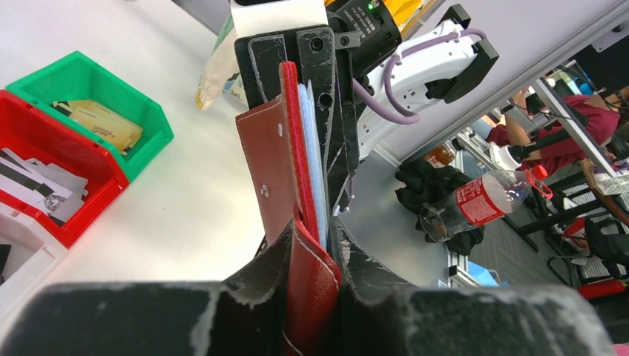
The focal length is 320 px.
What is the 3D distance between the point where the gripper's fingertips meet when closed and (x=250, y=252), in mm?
453

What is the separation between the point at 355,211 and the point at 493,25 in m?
0.520

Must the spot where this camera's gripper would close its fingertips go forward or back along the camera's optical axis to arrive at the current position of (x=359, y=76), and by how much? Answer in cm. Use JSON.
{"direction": "forward", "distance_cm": 14.3}

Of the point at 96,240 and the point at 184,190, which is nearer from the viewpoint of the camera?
the point at 96,240

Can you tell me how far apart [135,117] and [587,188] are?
498.9 centimetres

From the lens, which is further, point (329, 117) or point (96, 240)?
point (96, 240)

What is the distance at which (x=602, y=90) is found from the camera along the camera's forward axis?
816 millimetres

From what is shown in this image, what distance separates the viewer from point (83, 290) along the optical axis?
34mm

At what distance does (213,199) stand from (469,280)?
0.717m

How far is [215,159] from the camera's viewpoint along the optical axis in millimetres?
624

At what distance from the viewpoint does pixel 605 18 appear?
0.639 m

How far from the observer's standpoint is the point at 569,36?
678 millimetres

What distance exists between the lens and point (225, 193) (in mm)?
599

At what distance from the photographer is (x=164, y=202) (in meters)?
0.525

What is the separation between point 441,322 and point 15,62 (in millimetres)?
707

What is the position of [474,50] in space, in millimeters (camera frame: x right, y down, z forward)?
(201, -167, 413)

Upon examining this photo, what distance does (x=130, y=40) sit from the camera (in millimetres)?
645

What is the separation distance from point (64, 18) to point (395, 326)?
2.616 feet

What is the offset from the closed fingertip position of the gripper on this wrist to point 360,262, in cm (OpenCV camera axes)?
(1.3, 0.4, -6.1)

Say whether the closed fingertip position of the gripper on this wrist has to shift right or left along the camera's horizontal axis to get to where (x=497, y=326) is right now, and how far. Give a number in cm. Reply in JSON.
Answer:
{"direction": "right", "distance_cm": 1.9}

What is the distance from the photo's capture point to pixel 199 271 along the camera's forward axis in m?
0.505

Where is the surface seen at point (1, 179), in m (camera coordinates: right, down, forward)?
(-0.403, 0.000, 0.403)

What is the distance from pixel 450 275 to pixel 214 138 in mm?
701

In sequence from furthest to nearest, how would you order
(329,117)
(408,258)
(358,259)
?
(408,258), (329,117), (358,259)

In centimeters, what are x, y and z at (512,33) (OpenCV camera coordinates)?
(42.6, -32.3, 70.2)

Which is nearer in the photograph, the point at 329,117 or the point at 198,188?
the point at 329,117

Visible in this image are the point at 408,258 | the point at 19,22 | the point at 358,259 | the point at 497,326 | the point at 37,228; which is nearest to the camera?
the point at 497,326
